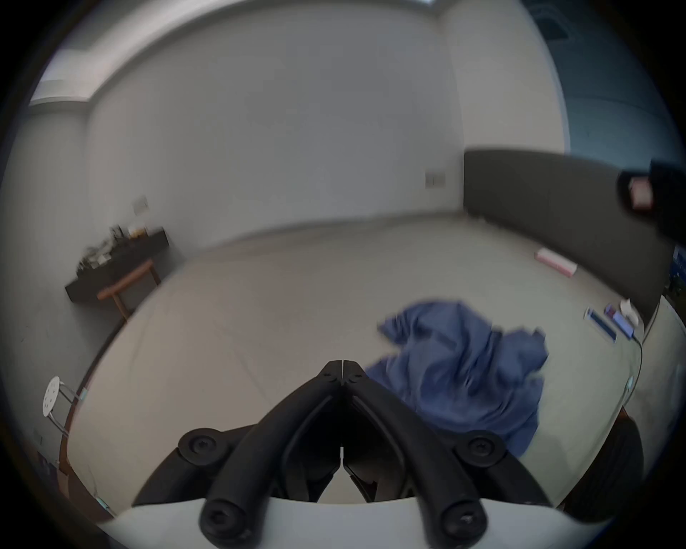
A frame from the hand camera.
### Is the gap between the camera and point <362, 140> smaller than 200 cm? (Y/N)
Y

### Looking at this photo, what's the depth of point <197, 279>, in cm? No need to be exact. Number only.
77

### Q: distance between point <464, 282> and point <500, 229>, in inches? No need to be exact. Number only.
28

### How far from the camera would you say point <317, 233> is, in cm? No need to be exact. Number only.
108

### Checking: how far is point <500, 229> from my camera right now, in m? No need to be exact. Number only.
0.90

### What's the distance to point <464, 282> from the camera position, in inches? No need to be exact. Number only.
21

